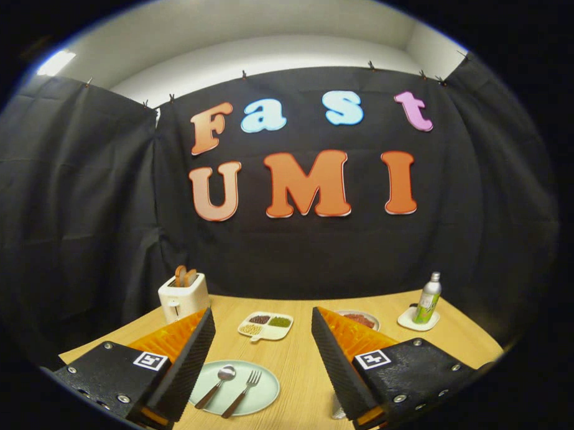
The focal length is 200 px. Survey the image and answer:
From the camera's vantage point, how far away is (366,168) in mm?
833

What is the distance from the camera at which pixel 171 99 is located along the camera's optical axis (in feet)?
3.447

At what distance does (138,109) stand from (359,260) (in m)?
1.706

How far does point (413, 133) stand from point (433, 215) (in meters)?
0.460

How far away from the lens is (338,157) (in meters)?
0.852

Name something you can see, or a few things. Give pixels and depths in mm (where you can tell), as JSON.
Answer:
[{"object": "wire cutlery holder", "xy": [337, 410]}, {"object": "pale green plate", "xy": [262, 393]}, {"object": "spoon", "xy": [223, 376], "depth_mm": 299}, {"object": "white coaster", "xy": [408, 320], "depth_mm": 502}]

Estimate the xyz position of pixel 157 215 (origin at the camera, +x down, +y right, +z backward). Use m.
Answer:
(-0.008, -0.767, -1.036)

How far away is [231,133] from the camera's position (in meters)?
0.950

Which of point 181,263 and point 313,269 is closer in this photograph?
point 313,269

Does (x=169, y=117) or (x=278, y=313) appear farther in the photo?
(x=169, y=117)

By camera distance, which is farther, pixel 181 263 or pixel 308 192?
pixel 181 263

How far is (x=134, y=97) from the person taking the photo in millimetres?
1125

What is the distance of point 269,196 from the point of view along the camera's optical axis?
913 mm

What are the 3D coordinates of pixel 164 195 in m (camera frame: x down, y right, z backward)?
(-0.142, -0.708, -1.031)

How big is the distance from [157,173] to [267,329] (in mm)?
1146

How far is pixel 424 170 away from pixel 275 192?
72.8 cm

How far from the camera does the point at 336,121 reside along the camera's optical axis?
855 mm

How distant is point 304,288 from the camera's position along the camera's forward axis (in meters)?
0.882
